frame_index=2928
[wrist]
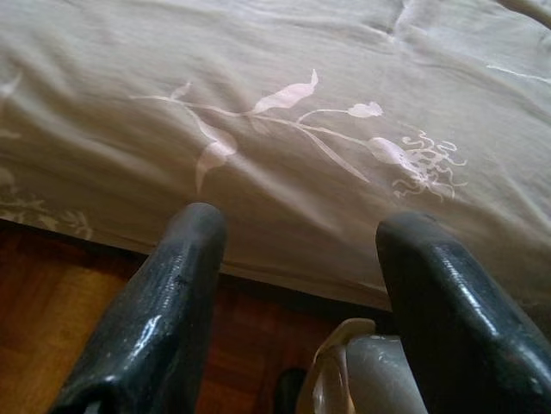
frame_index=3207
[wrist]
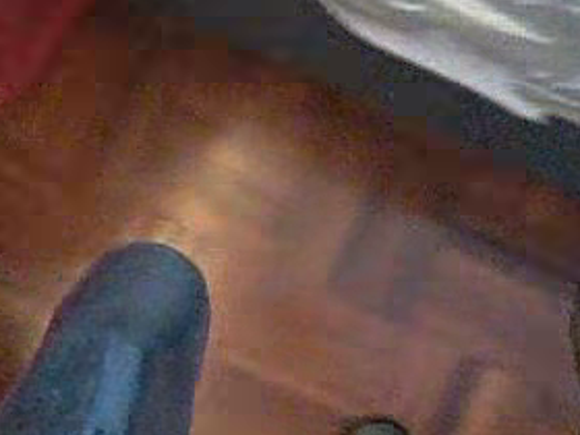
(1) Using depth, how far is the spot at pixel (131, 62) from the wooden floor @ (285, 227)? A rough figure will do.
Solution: 0.18 meters
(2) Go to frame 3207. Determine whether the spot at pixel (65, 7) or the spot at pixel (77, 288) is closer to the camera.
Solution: the spot at pixel (77, 288)
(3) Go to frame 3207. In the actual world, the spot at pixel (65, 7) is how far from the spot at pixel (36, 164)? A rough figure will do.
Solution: 0.13 meters
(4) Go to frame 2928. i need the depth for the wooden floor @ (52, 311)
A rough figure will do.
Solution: 0.62 meters
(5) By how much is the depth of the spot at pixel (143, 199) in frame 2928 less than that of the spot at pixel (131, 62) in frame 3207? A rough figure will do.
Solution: 0.39 meters
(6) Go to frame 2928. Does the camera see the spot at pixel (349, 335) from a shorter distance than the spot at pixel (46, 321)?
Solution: yep
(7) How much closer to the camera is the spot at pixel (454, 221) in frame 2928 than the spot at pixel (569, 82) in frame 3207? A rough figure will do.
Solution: 0.21 meters
